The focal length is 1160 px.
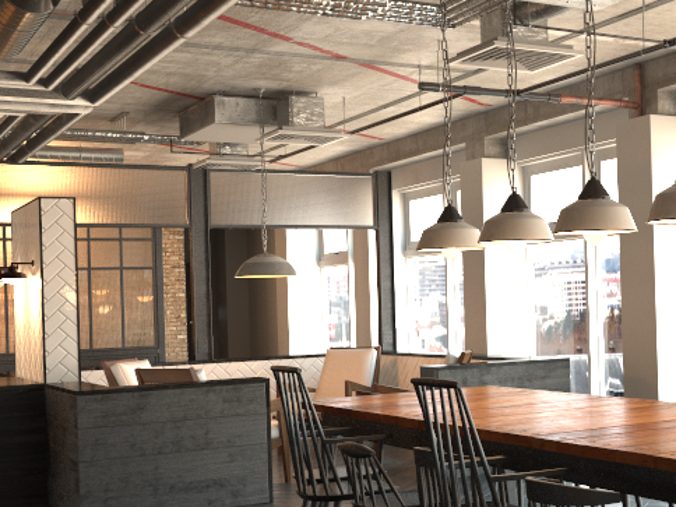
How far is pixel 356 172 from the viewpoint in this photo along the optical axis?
42.2ft

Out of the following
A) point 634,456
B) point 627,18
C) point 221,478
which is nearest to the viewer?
point 634,456

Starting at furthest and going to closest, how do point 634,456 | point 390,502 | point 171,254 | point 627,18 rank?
point 171,254
point 627,18
point 390,502
point 634,456

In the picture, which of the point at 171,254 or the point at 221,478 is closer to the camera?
the point at 221,478

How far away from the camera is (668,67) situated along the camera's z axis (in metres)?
8.52

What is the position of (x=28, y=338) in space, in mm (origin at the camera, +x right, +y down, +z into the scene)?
(-2173, 637, 9323)

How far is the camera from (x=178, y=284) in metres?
17.1

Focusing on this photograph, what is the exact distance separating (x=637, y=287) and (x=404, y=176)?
5223mm

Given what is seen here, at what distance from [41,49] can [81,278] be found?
4575 mm

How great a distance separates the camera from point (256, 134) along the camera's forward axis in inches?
433

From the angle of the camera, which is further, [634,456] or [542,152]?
[542,152]

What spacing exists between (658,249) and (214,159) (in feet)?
16.2

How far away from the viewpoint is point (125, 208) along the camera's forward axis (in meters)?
12.0

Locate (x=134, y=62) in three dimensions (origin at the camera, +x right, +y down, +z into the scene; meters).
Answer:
(-1.11, -1.09, 7.23)

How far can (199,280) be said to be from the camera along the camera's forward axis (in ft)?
40.2

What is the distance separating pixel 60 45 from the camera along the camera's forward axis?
6.79 m

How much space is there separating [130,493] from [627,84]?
15.4 feet

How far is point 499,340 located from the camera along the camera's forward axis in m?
11.2

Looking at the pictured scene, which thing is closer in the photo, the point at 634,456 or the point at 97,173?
the point at 634,456

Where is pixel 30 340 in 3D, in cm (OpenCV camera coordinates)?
(-215, 64, 926)

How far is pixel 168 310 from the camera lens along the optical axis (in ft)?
55.8

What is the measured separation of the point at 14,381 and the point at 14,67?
89.7 inches

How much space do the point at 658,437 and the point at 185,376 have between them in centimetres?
500
